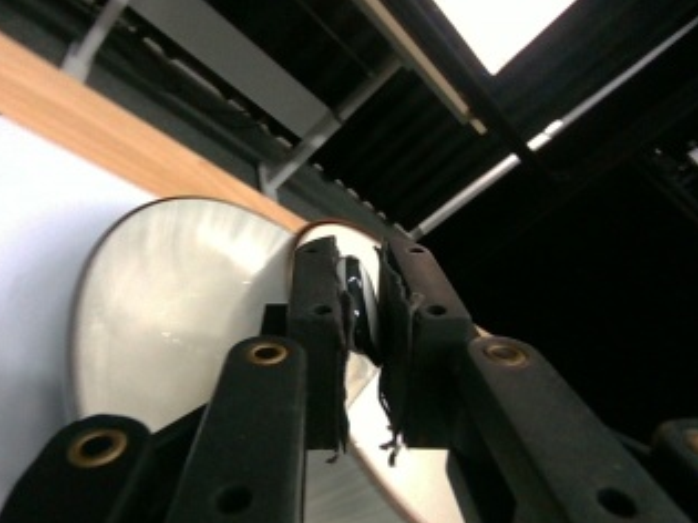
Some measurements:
* **farther from camera (pixel (488,43) vs pixel (340,169)):** Pixel (340,169)
* **pixel (388,204) minus pixel (690,72) depth:** 4.5 feet
* **camera depth of pixel (592,149):** 4.5 feet
* **depth reading for pixel (189,247):** 0.6 feet
* **pixel (147,91) depth from viewpoint:** 5.2 feet
